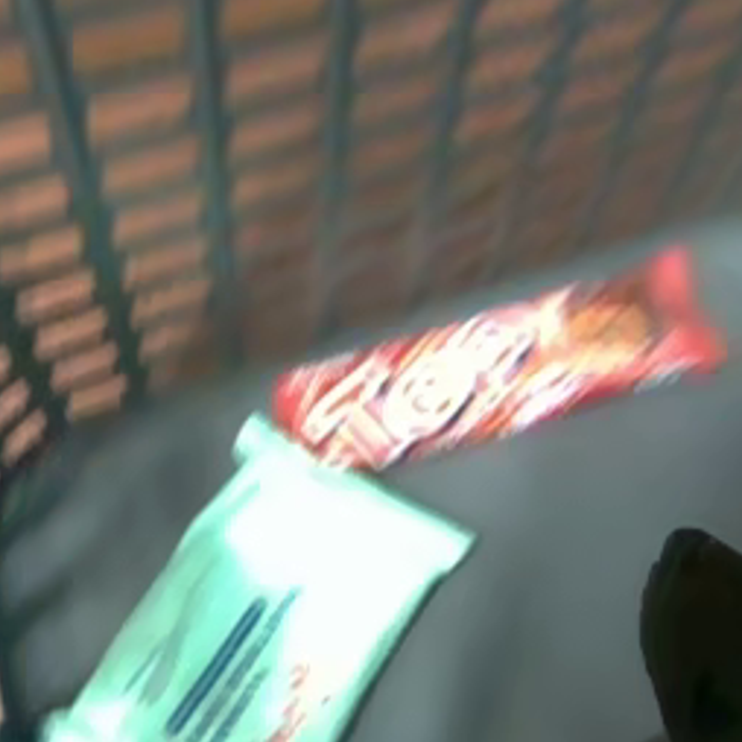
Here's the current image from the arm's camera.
**Which side of the red snack bar at (457,387) needs a block so the mint-green soft pack at (270,620) can't slide sideways into it, right or left, from the camera's view?**
left

**Looking from the camera, on which side of the mint-green soft pack at (270,620) would you fail to find the red snack bar at (457,387), left or right?**
left

**Using screen coordinates where y increases downward, is the dy needed to move a cursor from the red snack bar at (457,387) to the mint-green soft pack at (270,620) positive or negative?**
positive

